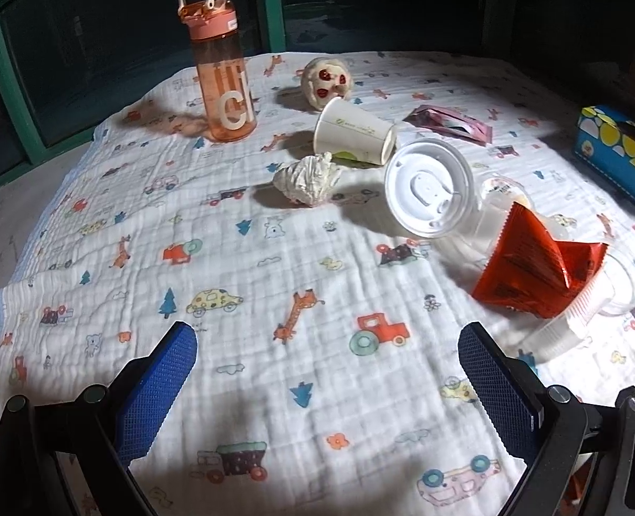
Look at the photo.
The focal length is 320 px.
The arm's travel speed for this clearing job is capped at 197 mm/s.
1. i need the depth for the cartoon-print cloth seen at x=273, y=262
approx. 11.4 inches
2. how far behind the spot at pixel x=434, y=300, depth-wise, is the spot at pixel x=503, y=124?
approx. 7.3 inches
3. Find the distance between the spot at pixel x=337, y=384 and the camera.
approx. 8.4 inches
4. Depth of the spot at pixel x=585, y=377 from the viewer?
approx. 6.9 inches
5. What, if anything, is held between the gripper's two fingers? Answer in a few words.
Nothing
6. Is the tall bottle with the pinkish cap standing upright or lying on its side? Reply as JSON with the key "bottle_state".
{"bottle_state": "upright"}
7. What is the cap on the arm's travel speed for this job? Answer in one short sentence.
The arm's travel speed is capped at 197 mm/s.
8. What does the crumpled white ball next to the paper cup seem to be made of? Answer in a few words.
Tissue or paper
